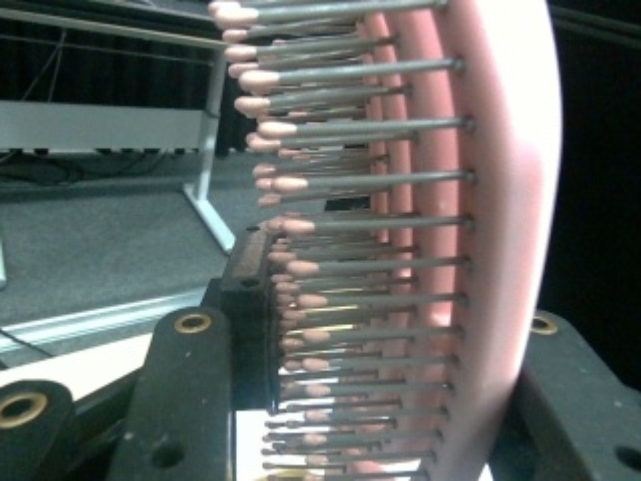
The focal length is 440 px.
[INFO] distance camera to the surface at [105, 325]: 1.2 metres
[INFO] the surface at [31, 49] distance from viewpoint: 1.4 metres
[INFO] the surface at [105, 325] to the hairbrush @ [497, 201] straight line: 1.3 metres
